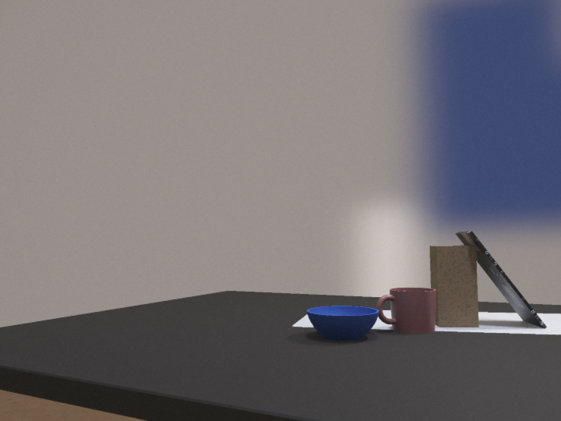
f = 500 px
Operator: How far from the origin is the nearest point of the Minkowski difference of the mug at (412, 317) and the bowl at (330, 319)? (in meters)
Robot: 0.011
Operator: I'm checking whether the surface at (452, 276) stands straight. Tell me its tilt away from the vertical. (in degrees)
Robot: 0
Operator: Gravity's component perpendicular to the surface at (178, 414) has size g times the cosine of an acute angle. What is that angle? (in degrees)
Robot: 90
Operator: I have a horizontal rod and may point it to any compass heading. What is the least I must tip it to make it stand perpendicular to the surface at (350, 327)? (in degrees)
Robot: 31
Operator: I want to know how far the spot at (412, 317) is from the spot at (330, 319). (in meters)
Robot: 0.153
